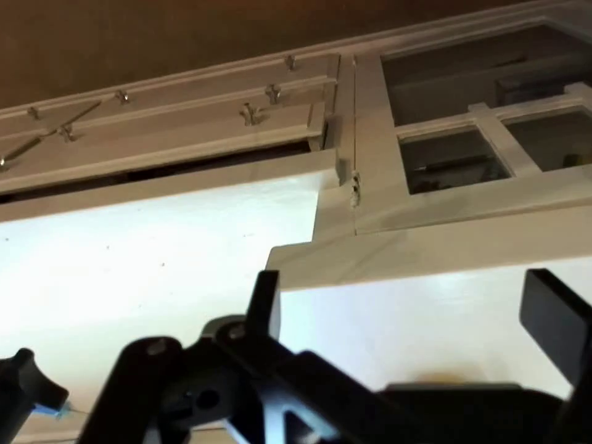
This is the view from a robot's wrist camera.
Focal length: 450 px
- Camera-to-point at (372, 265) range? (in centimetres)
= 33.8
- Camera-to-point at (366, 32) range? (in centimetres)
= 127.9
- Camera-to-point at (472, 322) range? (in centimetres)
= 33.8
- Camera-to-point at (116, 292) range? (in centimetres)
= 65.2
